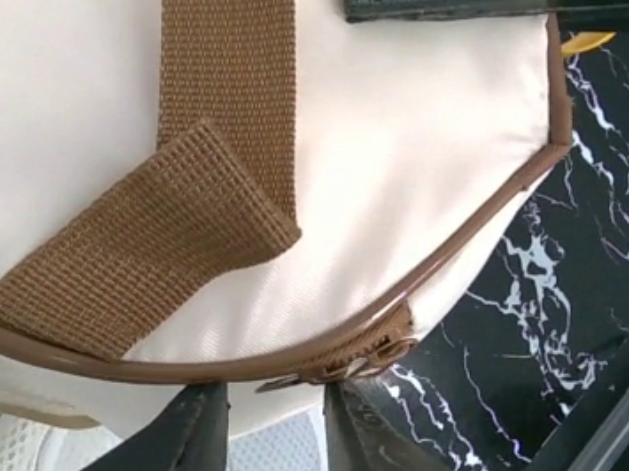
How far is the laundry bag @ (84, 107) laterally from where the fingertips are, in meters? Looks like 0.038 meters to the left.
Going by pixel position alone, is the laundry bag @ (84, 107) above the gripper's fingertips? Yes.
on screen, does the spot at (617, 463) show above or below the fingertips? In the camera image, the spot at (617, 463) is below the fingertips.
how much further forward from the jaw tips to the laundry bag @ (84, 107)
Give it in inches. I'd say 1.3 inches.
